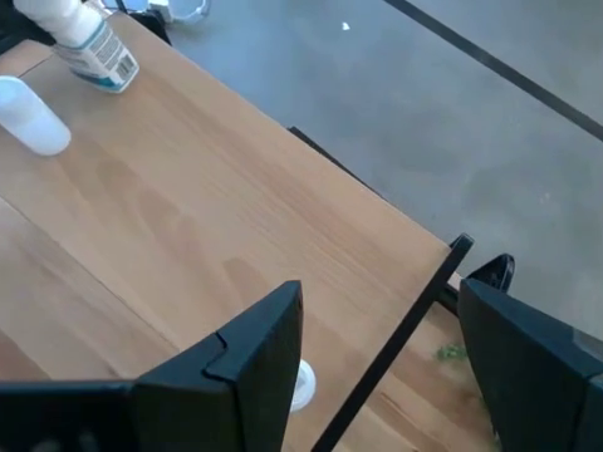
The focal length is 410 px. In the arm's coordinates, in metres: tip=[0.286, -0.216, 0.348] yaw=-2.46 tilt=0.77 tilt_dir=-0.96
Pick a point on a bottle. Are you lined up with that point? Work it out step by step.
Bottle: pixel (88, 50)
Spot straight below the gripper: (344, 364)
Error right in the picture: about -0.213 m
Error up in the picture: about 0.234 m
Picture right, in the arm's axes = (cos(yaw), sin(yaw)) = (cos(-2.46), sin(-2.46)) = (-0.777, -0.630)
Picture up, in the arm's axes = (-sin(yaw), cos(yaw)) = (0.630, -0.777)
Move = error right * picture right + error up * picture up = -0.213 * (-0.777, -0.630) + 0.234 * (0.630, -0.777) = (0.313, -0.048) m
Goal = tip + move = (0.286, -0.216) + (0.313, -0.048) = (0.599, -0.264) m
Distance to move = sqrt(0.313^2 + (-0.048)^2) = 0.317 m
Lined up (within 0.02 m)? 0.317 >= 0.02, so no
